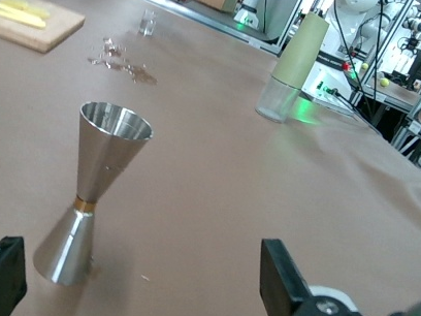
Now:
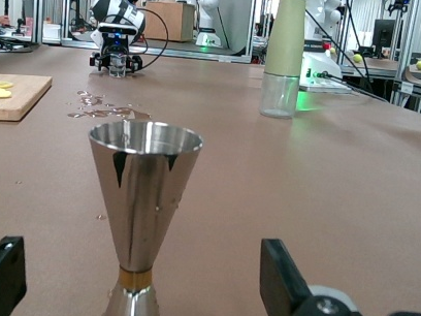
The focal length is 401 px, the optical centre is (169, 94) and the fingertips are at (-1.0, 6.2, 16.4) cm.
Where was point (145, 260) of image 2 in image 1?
[93, 196]
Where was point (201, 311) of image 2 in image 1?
[126, 243]
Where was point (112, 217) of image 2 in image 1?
[80, 162]
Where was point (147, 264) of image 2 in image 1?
[94, 199]
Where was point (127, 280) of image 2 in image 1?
[78, 204]
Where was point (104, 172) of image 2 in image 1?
[85, 133]
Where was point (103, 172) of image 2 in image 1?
[84, 132]
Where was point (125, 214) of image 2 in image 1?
[89, 162]
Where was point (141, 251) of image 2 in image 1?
[92, 190]
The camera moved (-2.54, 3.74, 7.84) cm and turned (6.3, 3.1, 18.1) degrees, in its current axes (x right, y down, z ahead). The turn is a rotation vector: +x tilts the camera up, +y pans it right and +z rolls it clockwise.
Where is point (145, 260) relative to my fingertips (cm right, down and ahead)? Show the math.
Match in image 1: (93, 196)
Lens distortion: small
Corrected for the turn = (93, 196) rotated by (-6.3, -3.1, -18.1) degrees = (112, 268)
Disparity in x = 112 - 145 = -33 px
Pixels from centre = 112 - 169 = -57 px
Depth = (focal length * move right - pixels from centre * move ahead) / disparity = (401 * (-2.54) - (-57) * 7.84) / (-33) = (-1018.54 - (-446.88)) / (-33) = -571.66 / (-33) = 17.3 cm
Right of the camera = (x - centre x) * depth / focal length = (145 - 169) * 17.3 / 401 = -1.0 cm
Down from the camera = (y - centre y) * depth / focal length = (260 - 94) * 17.3 / 401 = 7.2 cm
Offset = (right, down, depth) - fingertips = (-1.0, 7.2, 17.3) - (-1.0, 6.2, 16.4) = (0.0, 1.0, 0.9) cm
Would the fingertips close on that exact spot? maybe
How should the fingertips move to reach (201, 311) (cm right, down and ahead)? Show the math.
Match in image 1: (126, 243)
Lens distortion: small
Corrected for the turn = (126, 243) rotated by (-6.3, -3.1, -18.1) degrees = (160, 306)
Disparity in x = 160 - 201 = -41 px
Pixels from centre = 160 - 169 = -9 px
Depth = (focal length * move right - pixels from centre * move ahead) / disparity = (401 * (-2.54) - (-9) * 7.84) / (-41) = (-1018.54 - (-70.56)) / (-41) = -947.98 / (-41) = 23.1 cm
Right of the camera = (x - centre x) * depth / focal length = (201 - 169) * 23.1 / 401 = 1.8 cm
Down from the camera = (y - centre y) * depth / focal length = (311 - 94) * 23.1 / 401 = 12.5 cm
Offset = (right, down, depth) - fingertips = (1.8, 12.5, 23.1) - (-1.0, 6.2, 16.4) = (2.8, 6.3, 6.7) cm
Would the fingertips close on that exact spot? no
